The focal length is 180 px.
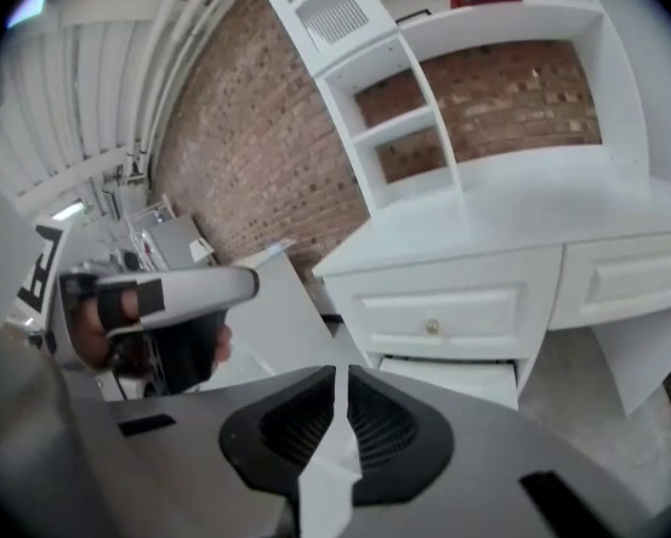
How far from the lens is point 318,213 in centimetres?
108.2

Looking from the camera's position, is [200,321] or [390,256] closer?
[200,321]

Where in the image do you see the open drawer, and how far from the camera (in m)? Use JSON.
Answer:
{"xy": [450, 377], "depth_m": 0.350}

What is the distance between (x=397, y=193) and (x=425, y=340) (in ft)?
2.05

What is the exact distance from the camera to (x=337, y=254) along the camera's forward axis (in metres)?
0.38

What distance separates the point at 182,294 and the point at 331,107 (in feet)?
2.13

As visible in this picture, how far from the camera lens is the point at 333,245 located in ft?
3.80

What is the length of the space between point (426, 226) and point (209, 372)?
1.215 feet

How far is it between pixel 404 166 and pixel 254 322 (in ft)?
3.45

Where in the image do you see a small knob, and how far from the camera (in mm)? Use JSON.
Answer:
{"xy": [432, 326], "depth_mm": 291}

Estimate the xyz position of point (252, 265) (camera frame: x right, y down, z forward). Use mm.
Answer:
(-445, -22, 948)

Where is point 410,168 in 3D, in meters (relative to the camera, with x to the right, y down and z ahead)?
(0.327, -0.449, 0.719)

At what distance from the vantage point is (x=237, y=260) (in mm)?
1871

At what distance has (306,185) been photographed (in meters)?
1.02

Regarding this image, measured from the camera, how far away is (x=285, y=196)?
113.1cm

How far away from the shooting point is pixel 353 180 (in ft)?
2.89

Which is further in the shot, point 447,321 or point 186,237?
point 186,237

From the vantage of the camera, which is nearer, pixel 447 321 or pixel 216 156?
pixel 447 321

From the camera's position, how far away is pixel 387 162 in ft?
2.47
